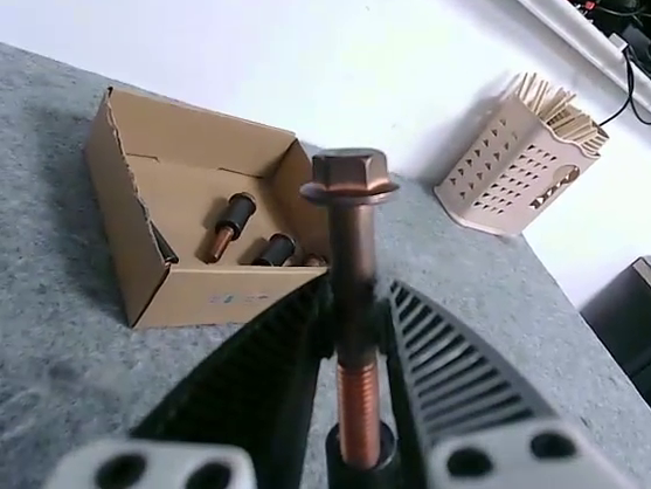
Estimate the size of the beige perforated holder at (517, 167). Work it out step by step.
Real size ≈ 16.2 cm
Opposite edges: (475, 228), (550, 127)
Apparent size = sqrt((550 - 475)^2 + (228 - 127)^2) = 126 px
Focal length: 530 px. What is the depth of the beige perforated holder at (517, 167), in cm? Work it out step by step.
Depth = focal length * real size / apparent size = 530 * 16.2 / 126 = 68.1 cm
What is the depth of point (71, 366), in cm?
24.4
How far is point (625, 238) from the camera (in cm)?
115.7
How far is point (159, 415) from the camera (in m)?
0.085
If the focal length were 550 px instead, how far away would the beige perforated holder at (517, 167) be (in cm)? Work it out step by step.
Depth = focal length * real size / apparent size = 550 * 16.2 / 126 = 70.7 cm
